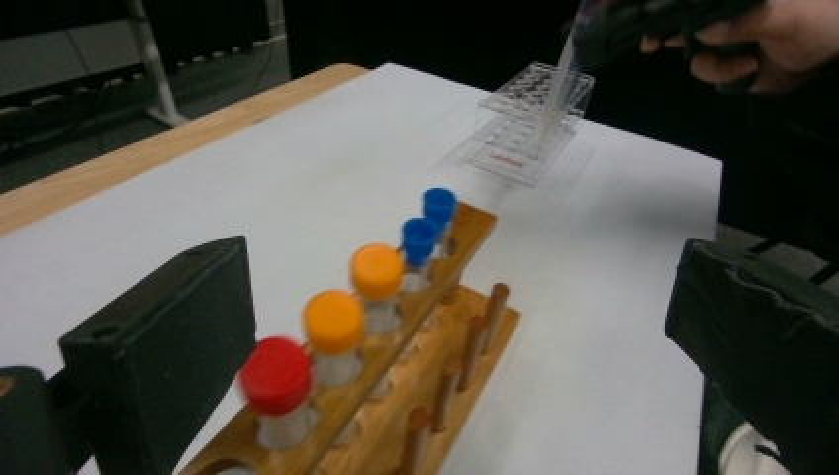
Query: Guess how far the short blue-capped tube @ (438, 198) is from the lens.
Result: 211 mm
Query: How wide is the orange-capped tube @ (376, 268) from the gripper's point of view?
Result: 16 mm
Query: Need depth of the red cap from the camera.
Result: 122 mm
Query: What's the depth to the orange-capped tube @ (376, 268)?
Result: 166 mm
